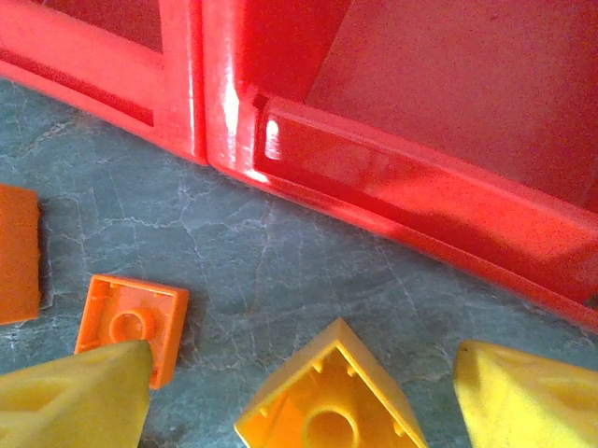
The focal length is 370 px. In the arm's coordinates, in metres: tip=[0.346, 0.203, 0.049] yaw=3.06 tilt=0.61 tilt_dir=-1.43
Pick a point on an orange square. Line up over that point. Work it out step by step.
Orange square: at (125, 308)
Going straight down, the gripper lands at: (314, 342)
Offset right in the picture ≈ -0.066 m
Offset up in the picture ≈ 0.010 m
Picture right, in the arm's axes = (cos(yaw), sin(yaw)) = (cos(3.06), sin(3.06)) = (-0.997, 0.082)
Picture up, in the arm's axes = (-sin(yaw), cos(yaw)) = (-0.082, -0.997)
Move = offset right · picture right + offset up · picture up = -0.066 · (-0.997, 0.082) + 0.010 · (-0.082, -0.997) = (0.065, -0.015) m
Target = tip + move = (0.346, 0.203) + (0.065, -0.015) = (0.411, 0.188) m
Length of the move = √(0.065² + (-0.015)²) = 0.067 m
Lined up to begin with (within 0.02 m)? 0.067 ≥ 0.02, so no
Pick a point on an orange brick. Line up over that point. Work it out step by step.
Orange brick: at (20, 212)
Going straight down, the gripper lands at: (314, 342)
Offset right in the picture ≈ -0.106 m
Offset up in the picture ≈ 0.044 m
Picture right, in the arm's axes = (cos(yaw), sin(yaw)) = (cos(3.06), sin(3.06)) = (-0.997, 0.082)
Picture up, in the arm's axes = (-sin(yaw), cos(yaw)) = (-0.082, -0.997)
Move = offset right · picture right + offset up · picture up = -0.106 · (-0.997, 0.082) + 0.044 · (-0.082, -0.997) = (0.102, -0.053) m
Target = tip + move = (0.346, 0.203) + (0.102, -0.053) = (0.448, 0.150) m
Length of the move = √(0.102² + (-0.053)²) = 0.115 m
Lined up to begin with (within 0.02 m)? 0.115 ≥ 0.02, so no
